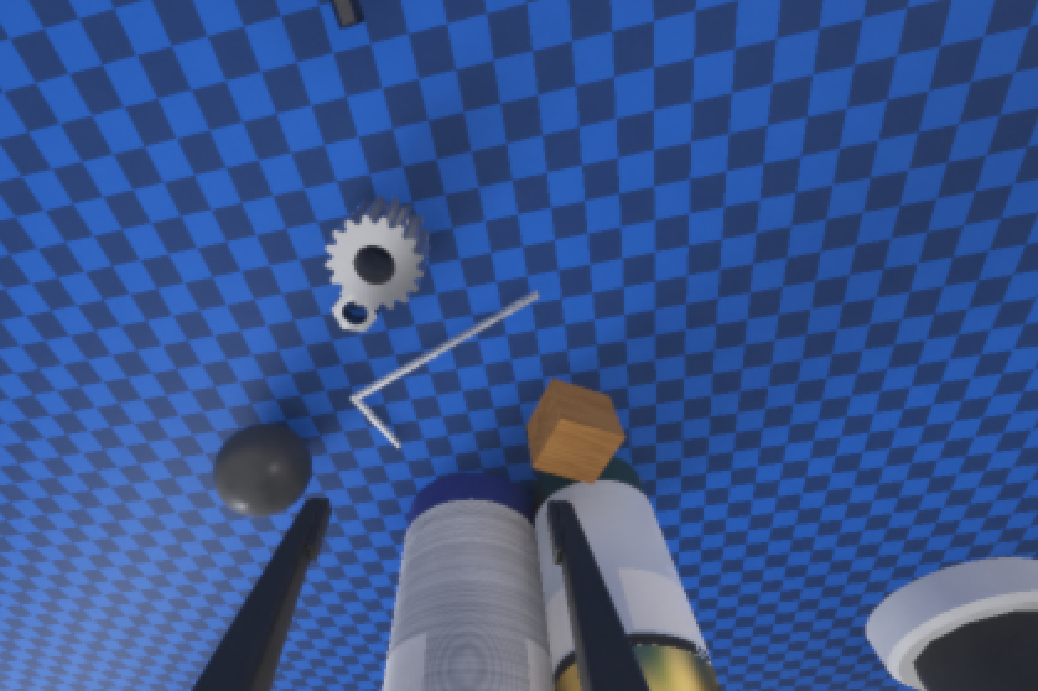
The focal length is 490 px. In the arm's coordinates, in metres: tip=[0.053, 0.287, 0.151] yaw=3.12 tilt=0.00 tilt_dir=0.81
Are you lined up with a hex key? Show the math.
Hex key: pixel (429, 355)
Where the gripper would land: (447, 398)
Offset right in the image ≈ -0.005 m
Offset up in the image ≈ 0.021 m
Image right, in the arm's axes = (cos(yaw), sin(yaw)) = (cos(3.12), sin(3.12)) = (-1.000, 0.022)
Image up, in the arm's axes = (-sin(yaw), cos(yaw)) = (-0.022, -1.000)
Move = offset right · image right + offset up · image up = -0.005 · (-1.000, 0.022) + 0.021 · (-0.022, -1.000) = (0.005, -0.021) m
Goal = tip + move = (0.053, 0.287) + (0.005, -0.021) = (0.058, 0.266) m
Length of the move = √(0.005² + (-0.021)²) = 0.022 m
Lined up (within 0.02 m)? 0.022 ≥ 0.02, so no
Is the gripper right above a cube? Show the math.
Cube: pixel (573, 432)
Where the gripper would land: (447, 398)
Offset right in the image ≈ 0.043 m
Offset up in the image ≈ 0.004 m
Image right, in the arm's axes = (cos(yaw), sin(yaw)) = (cos(3.12), sin(3.12)) = (-1.000, 0.022)
Image up, in the arm's axes = (-sin(yaw), cos(yaw)) = (-0.022, -1.000)
Move = offset right · image right + offset up · image up = 0.043 · (-1.000, 0.022) + 0.004 · (-0.022, -1.000) = (-0.043, -0.003) m
Goal = tip + move = (0.053, 0.287) + (-0.043, -0.003) = (0.010, 0.284) m
Length of the move = √((-0.043)² + (-0.003)²) = 0.043 m
Lined up (within 0.02 m)? 0.043 ≥ 0.02, so no
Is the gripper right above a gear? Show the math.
Gear: pixel (375, 266)
Where the gripper would land: (447, 398)
Offset right in the image ≈ -0.020 m
Offset up in the image ≈ 0.057 m
Image right, in the arm's axes = (cos(yaw), sin(yaw)) = (cos(3.12), sin(3.12)) = (-1.000, 0.022)
Image up, in the arm's axes = (-sin(yaw), cos(yaw)) = (-0.022, -1.000)
Move = offset right · image right + offset up · image up = -0.020 · (-1.000, 0.022) + 0.057 · (-0.022, -1.000) = (0.019, -0.057) m
Goal = tip + move = (0.053, 0.287) + (0.019, -0.057) = (0.072, 0.230) m
Length of the move = √(0.019² + (-0.057)²) = 0.060 m
Lined up (within 0.02 m)? 0.060 ≥ 0.02, so no
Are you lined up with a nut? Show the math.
Nut: pixel (353, 318)
Where the gripper would land: (447, 398)
Offset right in the image ≈ -0.031 m
Offset up in the image ≈ 0.035 m
Image right, in the arm's axes = (cos(yaw), sin(yaw)) = (cos(3.12), sin(3.12)) = (-1.000, 0.022)
Image up, in the arm's axes = (-sin(yaw), cos(yaw)) = (-0.022, -1.000)
Move = offset right · image right + offset up · image up = -0.031 · (-1.000, 0.022) + 0.035 · (-0.022, -1.000) = (0.030, -0.036) m
Goal = tip + move = (0.053, 0.287) + (0.030, -0.036) = (0.083, 0.251) m
Length of the move = √(0.030² + (-0.036)²) = 0.047 m
Lined up (within 0.02 m)? 0.047 ≥ 0.02, so no
